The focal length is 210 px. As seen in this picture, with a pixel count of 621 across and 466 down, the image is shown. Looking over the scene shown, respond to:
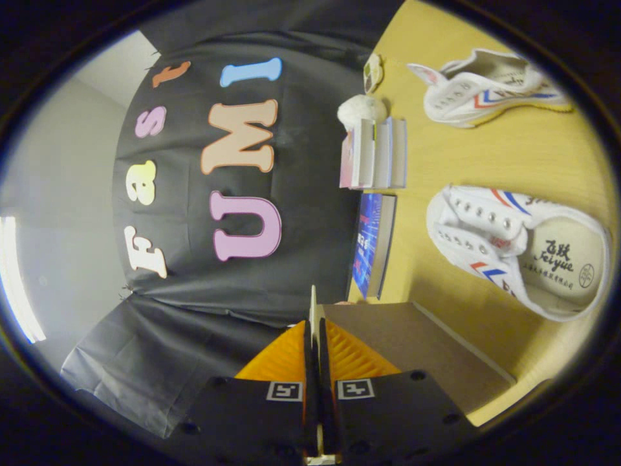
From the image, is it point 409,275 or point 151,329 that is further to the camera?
point 151,329

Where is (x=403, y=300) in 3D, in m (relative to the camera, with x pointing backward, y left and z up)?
(-0.358, -0.177, -0.146)

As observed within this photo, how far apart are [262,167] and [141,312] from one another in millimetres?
1095

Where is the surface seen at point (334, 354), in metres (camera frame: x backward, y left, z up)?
(-0.092, -0.012, -0.071)

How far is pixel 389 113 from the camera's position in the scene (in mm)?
429

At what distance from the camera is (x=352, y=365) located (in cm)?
8.1

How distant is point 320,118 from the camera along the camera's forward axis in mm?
712

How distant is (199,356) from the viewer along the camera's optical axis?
2.196 ft

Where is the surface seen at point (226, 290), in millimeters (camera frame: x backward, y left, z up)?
(-940, 411, -315)

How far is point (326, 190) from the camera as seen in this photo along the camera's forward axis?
2.629 feet

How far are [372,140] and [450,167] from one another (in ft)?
0.635

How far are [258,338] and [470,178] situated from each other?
971 millimetres

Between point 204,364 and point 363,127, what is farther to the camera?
point 204,364

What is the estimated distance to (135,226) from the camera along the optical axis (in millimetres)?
869

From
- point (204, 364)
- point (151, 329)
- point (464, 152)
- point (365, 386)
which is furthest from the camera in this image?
point (151, 329)

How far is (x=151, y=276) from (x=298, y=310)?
34.20 inches

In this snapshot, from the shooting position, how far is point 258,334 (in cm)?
83.3

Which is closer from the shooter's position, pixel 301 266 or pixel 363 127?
pixel 363 127

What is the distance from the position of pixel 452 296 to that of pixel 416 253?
12.8 cm

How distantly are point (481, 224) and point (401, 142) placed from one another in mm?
301

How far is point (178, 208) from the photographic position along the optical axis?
0.838 m

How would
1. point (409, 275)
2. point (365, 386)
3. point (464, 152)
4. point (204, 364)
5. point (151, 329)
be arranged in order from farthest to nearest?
point (151, 329), point (204, 364), point (409, 275), point (464, 152), point (365, 386)

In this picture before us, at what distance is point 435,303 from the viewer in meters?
0.251
